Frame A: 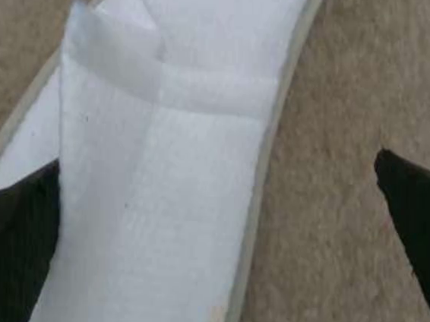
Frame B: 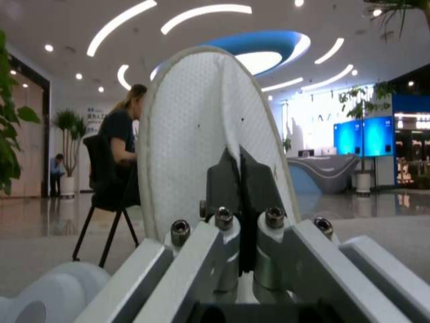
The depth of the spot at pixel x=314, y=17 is 444.3 cm.
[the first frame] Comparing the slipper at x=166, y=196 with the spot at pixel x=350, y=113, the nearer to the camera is the slipper at x=166, y=196.
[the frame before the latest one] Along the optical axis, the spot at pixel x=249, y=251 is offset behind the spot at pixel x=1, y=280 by 7.6 cm.
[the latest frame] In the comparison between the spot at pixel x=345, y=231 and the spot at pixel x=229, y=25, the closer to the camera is the spot at pixel x=345, y=231.
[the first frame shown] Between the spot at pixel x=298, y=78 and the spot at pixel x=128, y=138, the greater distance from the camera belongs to the spot at pixel x=298, y=78.
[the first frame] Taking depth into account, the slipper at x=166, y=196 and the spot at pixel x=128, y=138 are 2.3 cm apart.
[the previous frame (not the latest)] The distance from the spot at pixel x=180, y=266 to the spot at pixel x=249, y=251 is 3.0 cm.
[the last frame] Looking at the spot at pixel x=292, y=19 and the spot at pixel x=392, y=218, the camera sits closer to the spot at pixel x=392, y=218.
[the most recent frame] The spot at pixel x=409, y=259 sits 179.9 cm from the camera.
